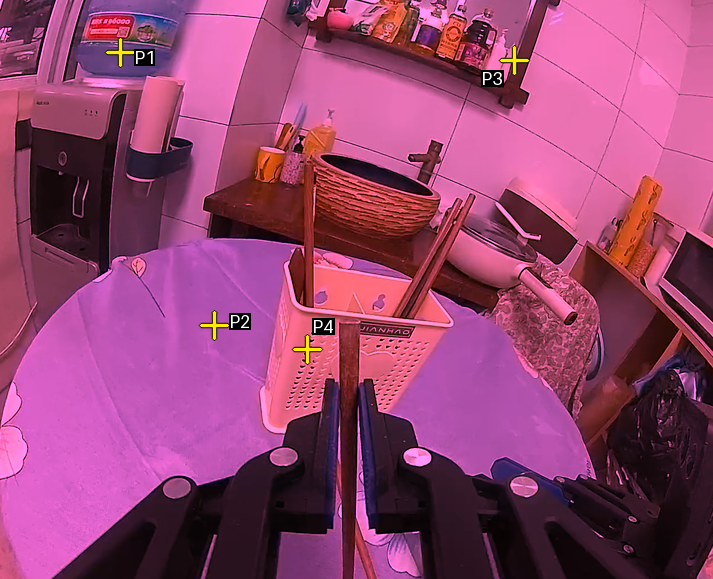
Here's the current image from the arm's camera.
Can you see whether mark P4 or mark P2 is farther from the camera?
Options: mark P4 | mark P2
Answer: mark P2
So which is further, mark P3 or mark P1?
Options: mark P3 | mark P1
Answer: mark P3
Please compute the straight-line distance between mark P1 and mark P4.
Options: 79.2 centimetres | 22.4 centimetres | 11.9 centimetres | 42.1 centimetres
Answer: 79.2 centimetres
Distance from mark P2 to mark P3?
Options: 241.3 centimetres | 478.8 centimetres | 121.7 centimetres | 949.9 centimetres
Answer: 121.7 centimetres
